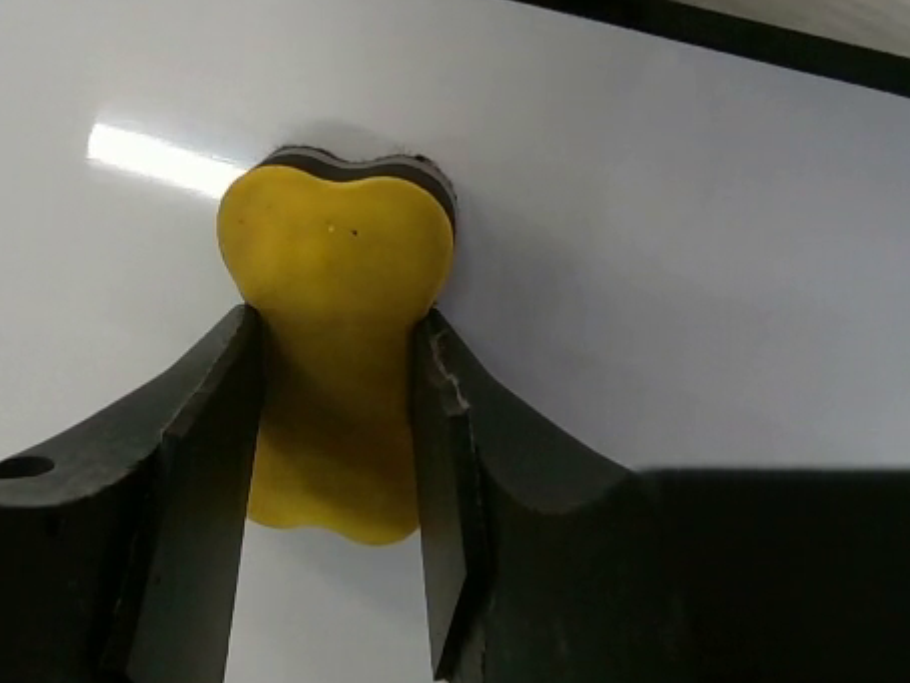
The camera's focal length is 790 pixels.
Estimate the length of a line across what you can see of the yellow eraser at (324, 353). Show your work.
True size ≈ 7.1 cm
Edge pixels: (309, 525), (342, 160)
Apparent size = √((342 - 309)² + (525 - 160)²) = 366 px
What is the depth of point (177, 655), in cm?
8.7
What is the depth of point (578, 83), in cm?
16.3
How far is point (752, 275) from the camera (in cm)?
16.0
